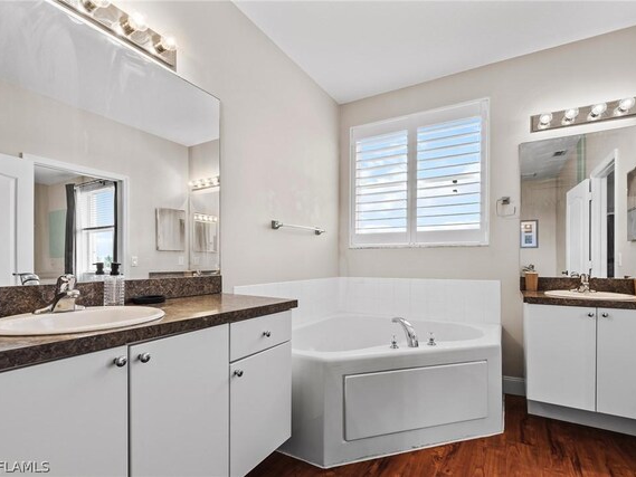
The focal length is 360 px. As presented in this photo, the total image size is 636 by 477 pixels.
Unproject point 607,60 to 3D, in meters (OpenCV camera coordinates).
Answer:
(2.06, -1.26, 2.50)

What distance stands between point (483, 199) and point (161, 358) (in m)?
2.65

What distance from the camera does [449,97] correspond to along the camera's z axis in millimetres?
3062

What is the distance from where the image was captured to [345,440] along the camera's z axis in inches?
73.6

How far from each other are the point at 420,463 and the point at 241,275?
1456 millimetres

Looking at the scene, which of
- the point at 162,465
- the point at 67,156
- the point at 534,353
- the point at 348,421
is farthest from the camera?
the point at 534,353

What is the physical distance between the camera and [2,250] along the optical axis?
125 centimetres

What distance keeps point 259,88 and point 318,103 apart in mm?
839

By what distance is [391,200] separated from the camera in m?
3.31

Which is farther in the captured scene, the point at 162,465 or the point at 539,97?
the point at 539,97

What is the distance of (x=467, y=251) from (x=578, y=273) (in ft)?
2.52

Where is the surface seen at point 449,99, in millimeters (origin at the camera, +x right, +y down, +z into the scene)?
(1137, -1194, 3060)

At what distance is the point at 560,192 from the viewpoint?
2634 millimetres

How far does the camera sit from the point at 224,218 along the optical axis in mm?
2172

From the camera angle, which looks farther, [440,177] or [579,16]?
[440,177]

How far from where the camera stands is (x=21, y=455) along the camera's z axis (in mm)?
812

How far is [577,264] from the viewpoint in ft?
8.38

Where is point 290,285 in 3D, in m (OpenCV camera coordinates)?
(-0.21, 0.36, 2.73)

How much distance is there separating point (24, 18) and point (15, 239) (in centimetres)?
81

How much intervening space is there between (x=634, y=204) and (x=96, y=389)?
3096 mm

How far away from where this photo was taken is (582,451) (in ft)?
6.37

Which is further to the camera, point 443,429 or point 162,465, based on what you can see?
point 443,429

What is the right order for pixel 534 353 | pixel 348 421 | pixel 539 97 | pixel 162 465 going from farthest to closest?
pixel 539 97 > pixel 534 353 > pixel 348 421 > pixel 162 465
